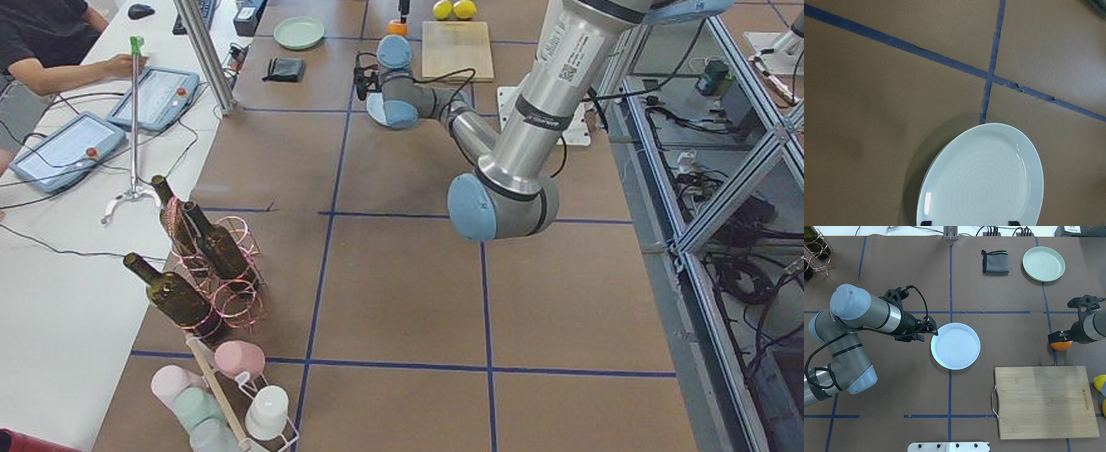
camera range to the spot at (1052, 127): 35 centimeters.
camera range to the plate seen at (983, 184): 28 centimeters.
camera range to the spot at (811, 44): 18 centimeters.
